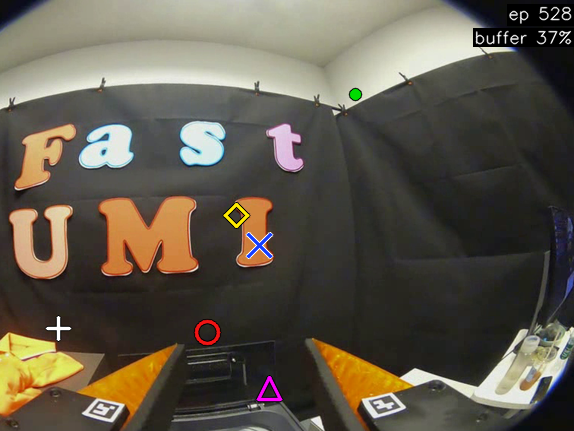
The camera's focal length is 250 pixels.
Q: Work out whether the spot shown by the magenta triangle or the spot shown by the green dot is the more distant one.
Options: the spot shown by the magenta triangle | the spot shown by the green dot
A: the spot shown by the green dot
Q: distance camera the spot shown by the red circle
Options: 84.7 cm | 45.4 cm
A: 84.7 cm
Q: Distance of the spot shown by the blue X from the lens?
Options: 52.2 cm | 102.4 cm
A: 102.4 cm
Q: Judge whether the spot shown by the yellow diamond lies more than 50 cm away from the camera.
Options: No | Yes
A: Yes
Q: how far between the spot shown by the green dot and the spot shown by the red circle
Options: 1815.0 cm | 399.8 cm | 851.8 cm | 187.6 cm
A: 187.6 cm
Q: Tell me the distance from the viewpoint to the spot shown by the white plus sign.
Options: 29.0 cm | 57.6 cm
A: 57.6 cm
